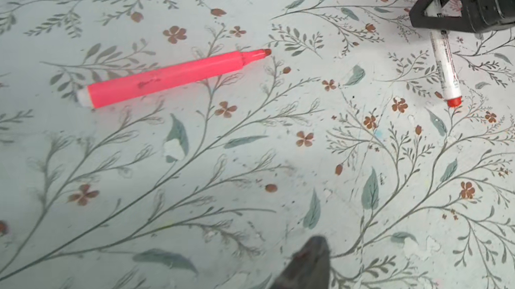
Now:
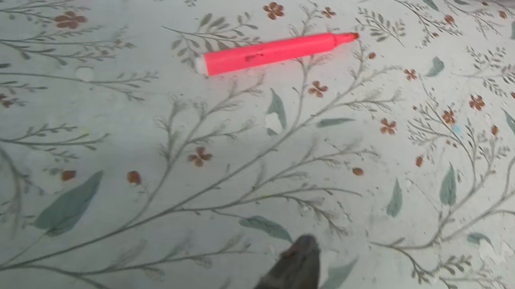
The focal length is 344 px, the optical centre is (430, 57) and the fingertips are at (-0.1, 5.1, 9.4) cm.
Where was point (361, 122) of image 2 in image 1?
[275, 137]
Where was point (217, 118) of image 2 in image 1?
[106, 152]
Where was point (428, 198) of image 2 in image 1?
[349, 204]
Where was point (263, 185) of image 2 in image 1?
[161, 215]
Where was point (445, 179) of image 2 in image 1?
[367, 184]
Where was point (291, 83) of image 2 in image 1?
[195, 107]
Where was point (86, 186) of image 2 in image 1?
out of view
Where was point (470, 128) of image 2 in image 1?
[393, 131]
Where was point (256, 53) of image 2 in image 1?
[152, 79]
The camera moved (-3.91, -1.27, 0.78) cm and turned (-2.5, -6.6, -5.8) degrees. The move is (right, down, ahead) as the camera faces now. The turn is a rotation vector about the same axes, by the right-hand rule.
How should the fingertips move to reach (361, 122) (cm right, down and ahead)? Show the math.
In image 1: (275, 137)
Lens distortion: small
Without the rotation = (275, 137) rotated by (2.5, 6.6, 5.8) degrees = (315, 105)
Parallax in x = 315 - 361 = -46 px
Pixels from centre = 315 - 430 = -115 px
Depth = (focal length * move right - pixels from centre * move ahead) / parallax = (344 * (-3.91) - (-115) * 0.78) / (-46) = (-1345.04 - (-89.7)) / (-46) = -1255.34 / (-46) = 27.3 cm
Right of the camera: about -5.5 cm
Down from the camera: about 4.8 cm
From the fingertips = (right, down, depth) - fingertips = (-5.5, 4.8, 27.3) - (-0.1, 5.1, 9.4) = (-5.4, -0.3, 17.9) cm
Between the fingers? no
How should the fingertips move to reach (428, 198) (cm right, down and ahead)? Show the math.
In image 1: (349, 204)
Lens distortion: small
Without the rotation = (349, 204) rotated by (2.5, 6.6, 5.8) degrees = (378, 177)
Parallax in x = 378 - 428 = -50 px
Pixels from centre = 378 - 430 = -52 px
Depth = (focal length * move right - pixels from centre * move ahead) / parallax = (344 * (-3.91) - (-52) * 0.78) / (-50) = (-1345.04 - (-40.56)) / (-50) = -1304.48 / (-50) = 26.1 cm
Right of the camera: about -0.1 cm
Down from the camera: about 10.1 cm
From the fingertips = (right, down, depth) - fingertips = (-0.1, 10.1, 26.1) - (-0.1, 5.1, 9.4) = (0.0, 5.0, 16.7) cm
Between the fingers? no
